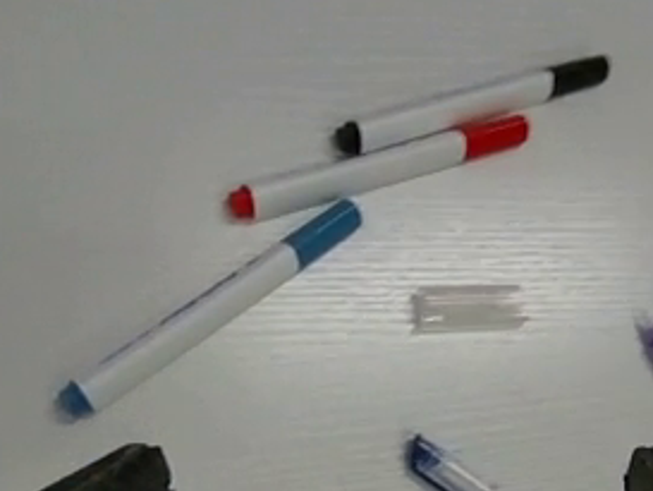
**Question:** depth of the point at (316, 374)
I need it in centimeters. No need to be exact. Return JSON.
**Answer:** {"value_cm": 33}

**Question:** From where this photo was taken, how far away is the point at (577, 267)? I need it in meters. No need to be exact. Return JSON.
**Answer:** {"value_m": 0.37}

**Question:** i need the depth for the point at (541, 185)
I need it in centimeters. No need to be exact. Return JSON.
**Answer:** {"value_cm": 37}

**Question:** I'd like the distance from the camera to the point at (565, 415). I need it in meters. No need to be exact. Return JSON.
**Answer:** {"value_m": 0.35}

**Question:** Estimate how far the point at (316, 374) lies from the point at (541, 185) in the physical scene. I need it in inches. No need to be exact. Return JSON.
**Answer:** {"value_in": 5}

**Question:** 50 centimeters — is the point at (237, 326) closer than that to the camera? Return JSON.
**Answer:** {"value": true}

